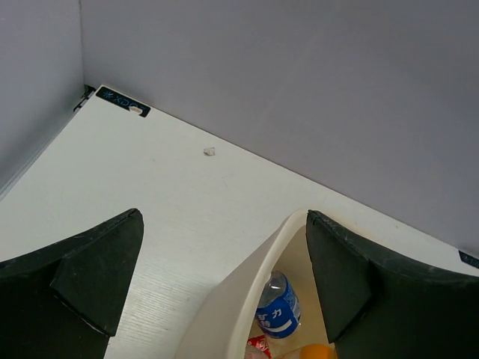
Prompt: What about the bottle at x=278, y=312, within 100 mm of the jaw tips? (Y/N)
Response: N.

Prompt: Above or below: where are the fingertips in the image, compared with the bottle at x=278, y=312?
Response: Above.

